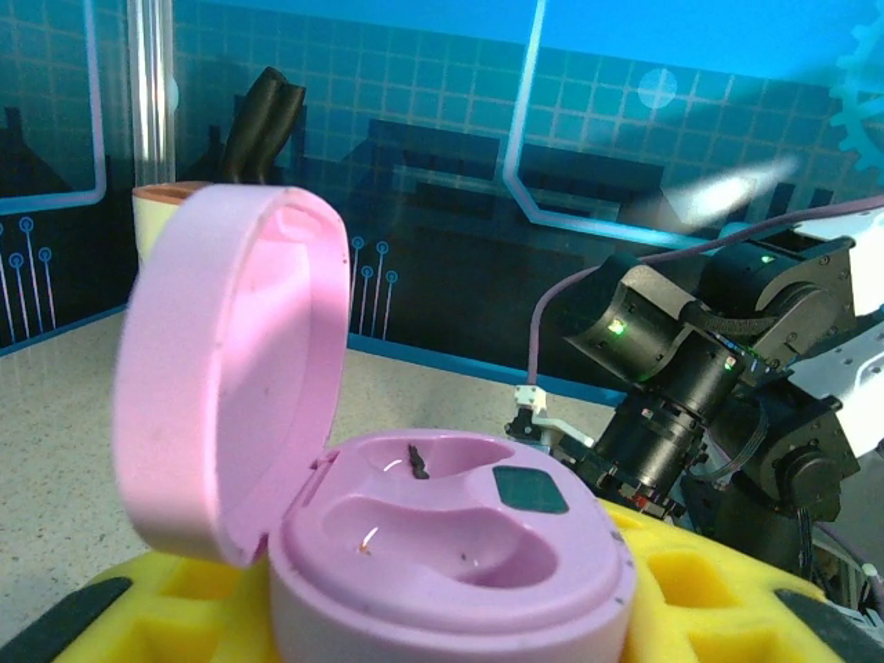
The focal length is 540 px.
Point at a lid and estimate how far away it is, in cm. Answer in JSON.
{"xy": [200, 330], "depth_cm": 4.0}
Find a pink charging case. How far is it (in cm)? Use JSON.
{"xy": [486, 560], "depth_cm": 5.8}
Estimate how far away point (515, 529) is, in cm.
6.0
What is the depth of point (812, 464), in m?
0.360
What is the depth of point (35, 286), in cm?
64.1
